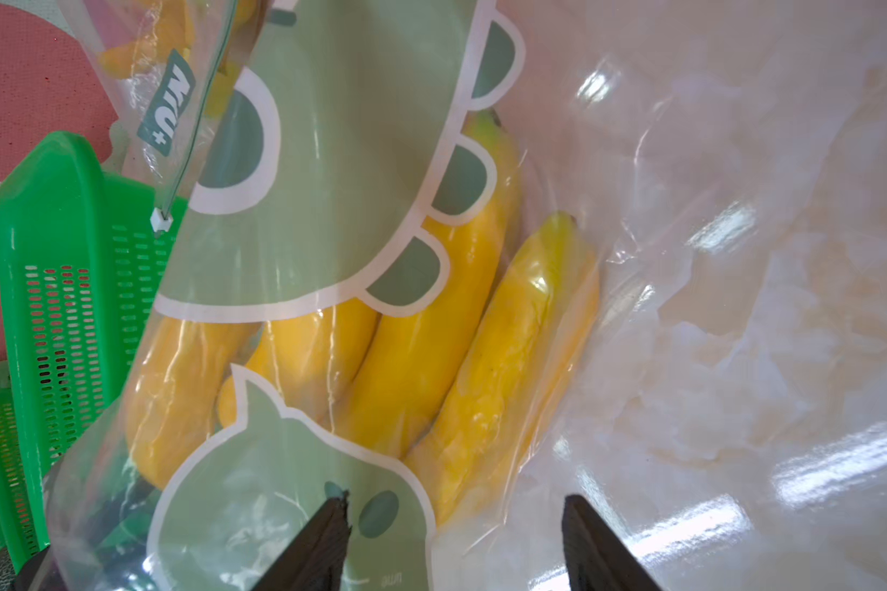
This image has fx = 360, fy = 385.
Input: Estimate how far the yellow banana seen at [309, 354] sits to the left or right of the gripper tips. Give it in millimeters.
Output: left: 46
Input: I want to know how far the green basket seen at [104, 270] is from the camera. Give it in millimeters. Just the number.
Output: 238
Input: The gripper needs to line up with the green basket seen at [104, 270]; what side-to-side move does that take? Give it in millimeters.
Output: left: 227
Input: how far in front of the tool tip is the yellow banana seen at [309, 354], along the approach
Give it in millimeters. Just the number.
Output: 37
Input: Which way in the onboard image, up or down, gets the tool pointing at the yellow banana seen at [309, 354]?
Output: up
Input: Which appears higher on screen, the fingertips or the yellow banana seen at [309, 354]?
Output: the yellow banana seen at [309, 354]
